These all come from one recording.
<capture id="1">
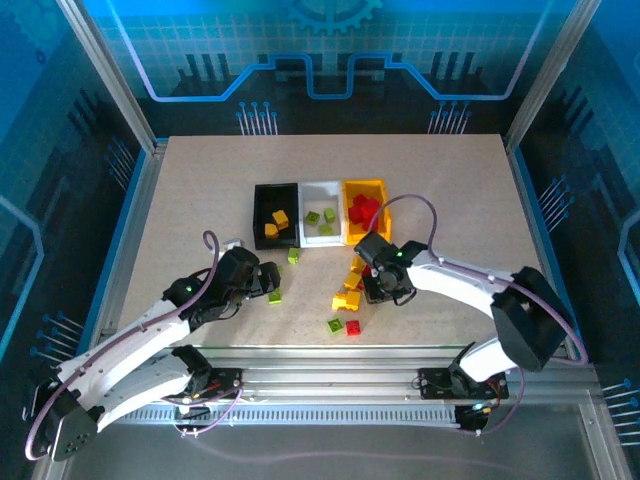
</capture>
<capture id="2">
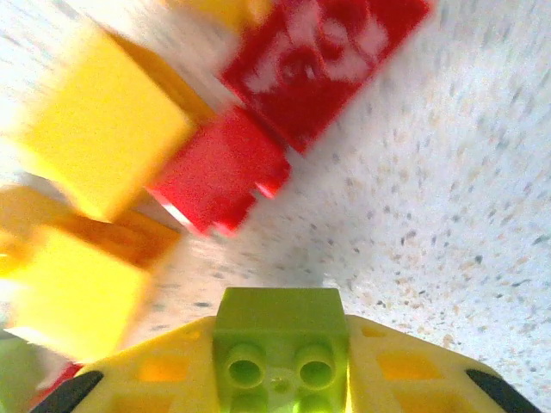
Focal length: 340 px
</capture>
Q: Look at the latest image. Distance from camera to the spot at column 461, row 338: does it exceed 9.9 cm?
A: yep
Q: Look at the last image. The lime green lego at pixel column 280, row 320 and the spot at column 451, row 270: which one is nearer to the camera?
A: Pretty sure it's the lime green lego at pixel column 280, row 320.
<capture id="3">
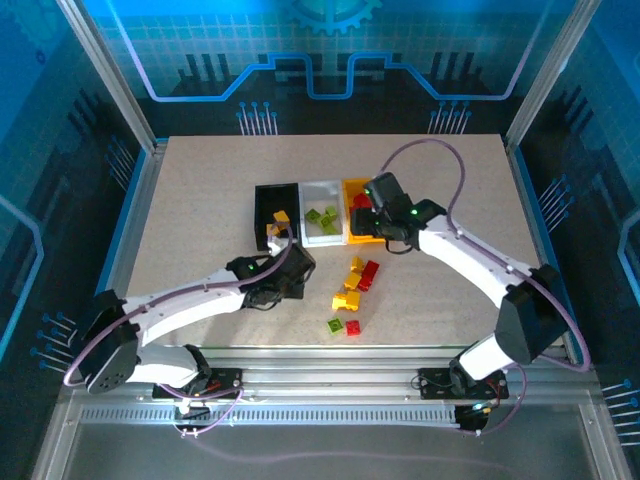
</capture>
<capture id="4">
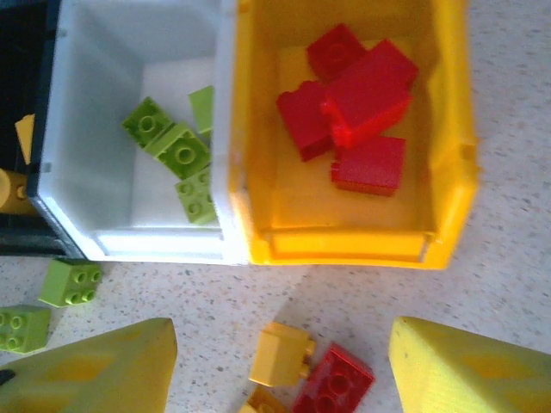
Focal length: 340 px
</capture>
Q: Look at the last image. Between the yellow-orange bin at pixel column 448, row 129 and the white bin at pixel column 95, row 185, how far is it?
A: 22.3 cm
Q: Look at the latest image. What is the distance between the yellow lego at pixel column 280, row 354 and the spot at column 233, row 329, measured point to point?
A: I get 5.0 cm.
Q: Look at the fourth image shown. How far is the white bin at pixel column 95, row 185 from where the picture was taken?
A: Its depth is about 23.3 cm.
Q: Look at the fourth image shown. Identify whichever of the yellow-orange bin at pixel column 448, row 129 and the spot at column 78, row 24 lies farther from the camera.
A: The spot at column 78, row 24 is more distant.
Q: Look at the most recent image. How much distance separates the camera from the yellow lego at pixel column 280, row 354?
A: 20.9 cm, roughly.
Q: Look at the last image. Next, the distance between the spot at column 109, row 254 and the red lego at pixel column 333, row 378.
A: approx 17.1 cm
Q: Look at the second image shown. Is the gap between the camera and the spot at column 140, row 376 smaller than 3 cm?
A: nope
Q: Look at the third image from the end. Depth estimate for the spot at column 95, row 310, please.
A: About 9.9 cm from the camera.
